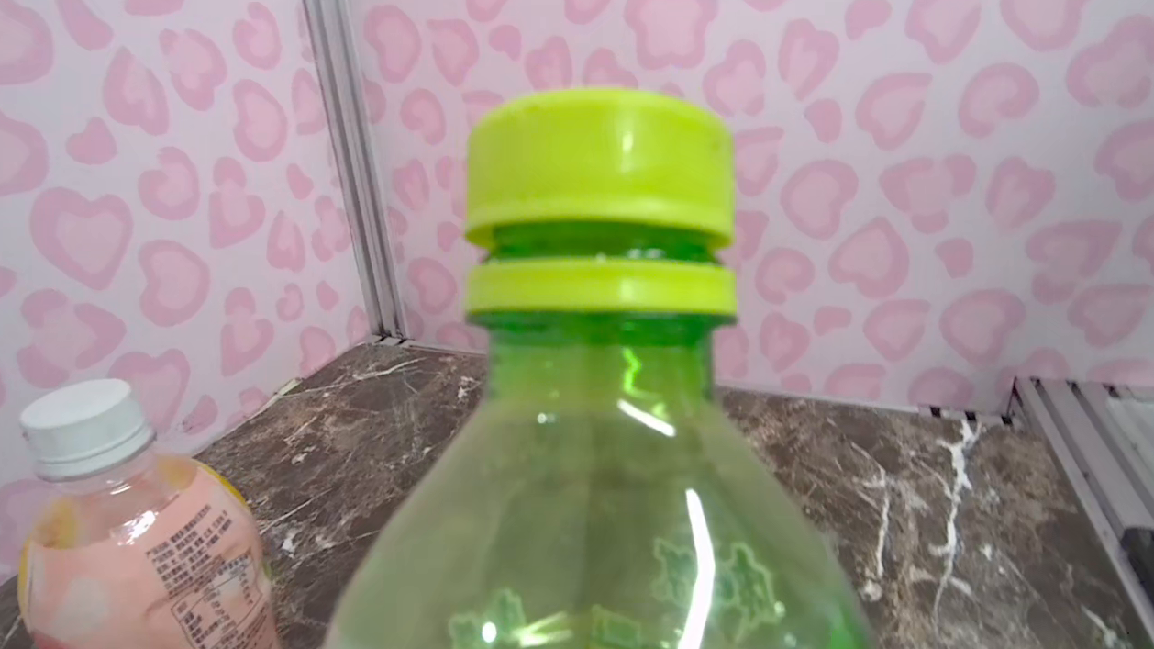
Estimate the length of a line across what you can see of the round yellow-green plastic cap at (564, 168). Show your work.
Real span: about 2.8 cm
Edge pixels: (467, 169), (732, 167)
Span in the image = sqrt((732 - 467)^2 + (169 - 167)^2) = 265 px
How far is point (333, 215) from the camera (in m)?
0.733
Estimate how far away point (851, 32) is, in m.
0.548
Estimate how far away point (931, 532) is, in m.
0.431
